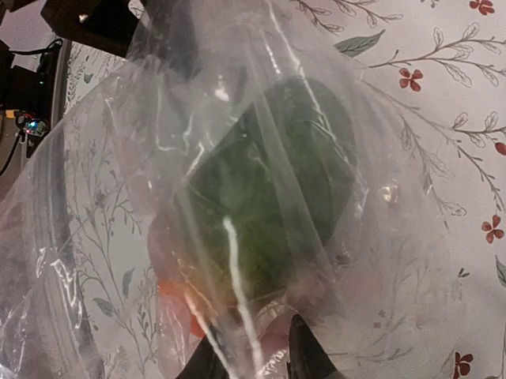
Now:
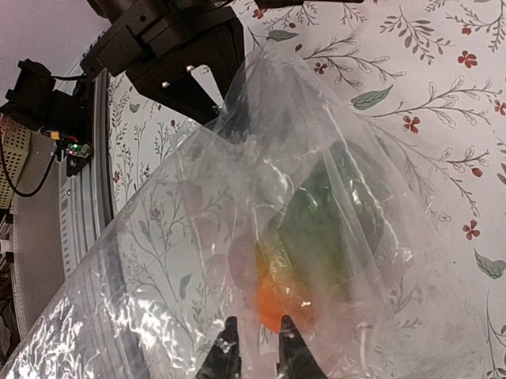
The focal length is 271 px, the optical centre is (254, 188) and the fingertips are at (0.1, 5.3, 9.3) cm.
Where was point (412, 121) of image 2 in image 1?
[412, 75]
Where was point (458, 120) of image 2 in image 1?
[474, 77]
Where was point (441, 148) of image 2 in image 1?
[453, 112]
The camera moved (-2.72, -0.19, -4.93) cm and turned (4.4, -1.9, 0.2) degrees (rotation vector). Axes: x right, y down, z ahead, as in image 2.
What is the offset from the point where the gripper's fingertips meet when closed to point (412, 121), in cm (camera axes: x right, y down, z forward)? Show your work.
Same point in image 1: (412, 75)
Lens distortion: too large to triangulate
Depth ~ 16.3 cm
Right of the camera ~ 11.1 cm
Down from the camera ~ -4.7 cm
Offset = (right, down, depth) - fingertips = (11.1, -4.7, 16.3) - (0.1, 5.3, 9.3) = (11.0, -10.0, 7.0) cm
Between the fingers? no
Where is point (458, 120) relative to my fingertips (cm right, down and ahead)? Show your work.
Same point in image 1: (474, 77)
Lens distortion: too large to triangulate
Depth ~ 14.7 cm
Right of the camera ~ 14.2 cm
Down from the camera ~ -4.7 cm
Offset = (right, down, depth) - fingertips = (14.2, -4.7, 14.7) - (0.1, 5.3, 9.3) = (14.1, -10.0, 5.4) cm
Between the fingers? no
